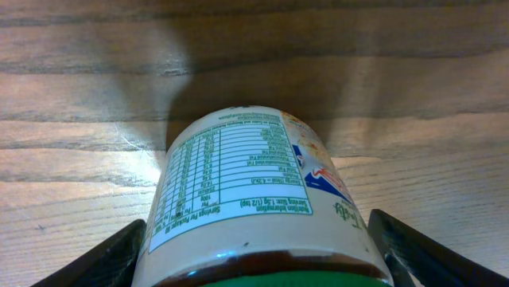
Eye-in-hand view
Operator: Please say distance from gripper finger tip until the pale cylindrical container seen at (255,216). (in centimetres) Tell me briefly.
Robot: About 4 cm from the pale cylindrical container.
